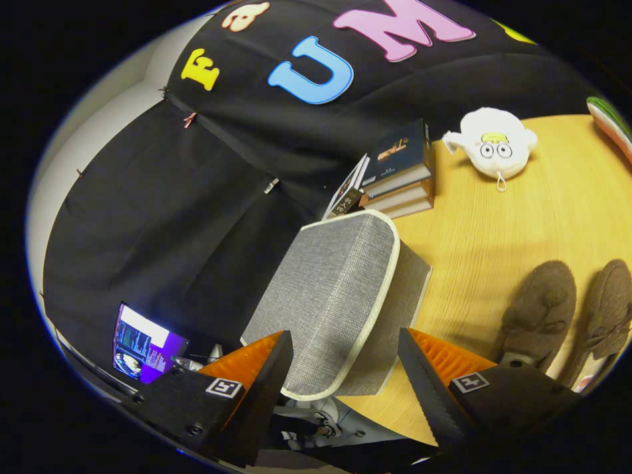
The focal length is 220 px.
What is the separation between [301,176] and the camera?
3.768ft

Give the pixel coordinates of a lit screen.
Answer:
(145, 343)

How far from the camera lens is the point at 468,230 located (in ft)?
1.007

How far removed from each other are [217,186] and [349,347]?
114.4 centimetres

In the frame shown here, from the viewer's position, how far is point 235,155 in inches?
44.66

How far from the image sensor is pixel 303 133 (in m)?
0.873

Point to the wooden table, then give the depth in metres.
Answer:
[514,230], 0.226 metres

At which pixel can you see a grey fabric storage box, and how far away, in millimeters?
(340, 297), 213 millimeters

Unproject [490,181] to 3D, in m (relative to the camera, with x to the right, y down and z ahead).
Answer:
(0.335, -0.132, 0.314)

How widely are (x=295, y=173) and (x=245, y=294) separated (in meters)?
0.775

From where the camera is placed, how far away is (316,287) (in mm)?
245

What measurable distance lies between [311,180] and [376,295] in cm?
102.0

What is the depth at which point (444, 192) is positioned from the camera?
41.2cm

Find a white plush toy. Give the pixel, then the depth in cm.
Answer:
(494, 145), 24.7 cm

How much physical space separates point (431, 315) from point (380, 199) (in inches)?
11.62

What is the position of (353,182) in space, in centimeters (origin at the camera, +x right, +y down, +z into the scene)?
(9.1, -15.7, 52.8)

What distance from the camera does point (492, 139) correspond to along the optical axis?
0.814 feet

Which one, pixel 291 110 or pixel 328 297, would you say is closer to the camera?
pixel 328 297

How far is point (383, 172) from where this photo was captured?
420 millimetres

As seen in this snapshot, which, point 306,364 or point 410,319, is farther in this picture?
point 410,319

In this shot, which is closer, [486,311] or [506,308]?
[506,308]
